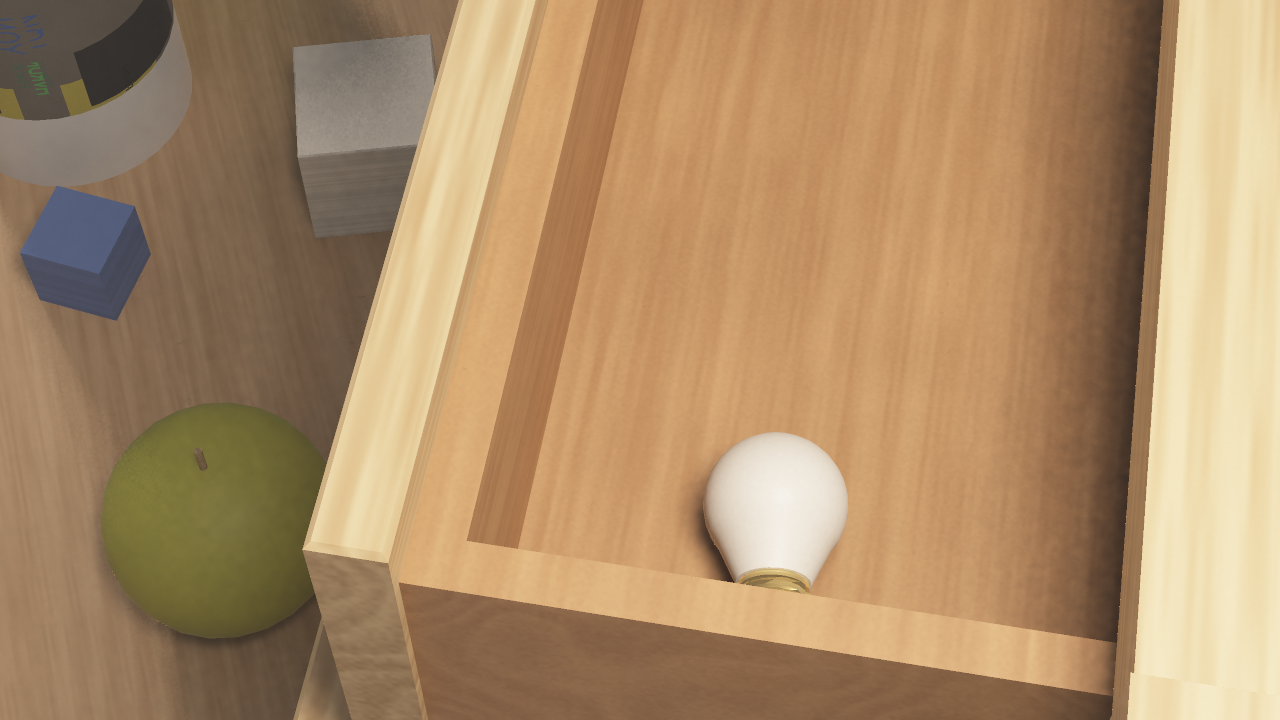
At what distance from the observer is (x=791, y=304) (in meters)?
0.399

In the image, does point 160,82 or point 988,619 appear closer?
point 988,619

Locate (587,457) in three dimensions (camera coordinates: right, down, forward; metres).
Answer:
(-0.009, 0.016, 0.383)

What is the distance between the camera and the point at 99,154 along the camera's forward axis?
82.5 centimetres

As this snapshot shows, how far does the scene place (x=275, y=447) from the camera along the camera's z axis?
0.705 m

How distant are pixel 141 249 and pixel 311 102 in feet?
0.272

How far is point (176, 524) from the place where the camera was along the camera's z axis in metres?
0.689

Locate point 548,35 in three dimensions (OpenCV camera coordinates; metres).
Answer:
(-0.015, -0.053, 0.369)

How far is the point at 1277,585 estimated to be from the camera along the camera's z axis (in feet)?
0.931

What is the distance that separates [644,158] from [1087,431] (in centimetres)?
9.5

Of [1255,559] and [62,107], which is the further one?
[62,107]

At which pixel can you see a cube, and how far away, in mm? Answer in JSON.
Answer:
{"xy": [360, 128], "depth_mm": 788}

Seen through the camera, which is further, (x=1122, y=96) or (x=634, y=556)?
(x=1122, y=96)

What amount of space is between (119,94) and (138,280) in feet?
0.219

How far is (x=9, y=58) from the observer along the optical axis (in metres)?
0.773

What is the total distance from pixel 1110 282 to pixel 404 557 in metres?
0.149

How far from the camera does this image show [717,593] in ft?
1.036

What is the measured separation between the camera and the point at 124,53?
0.795 m
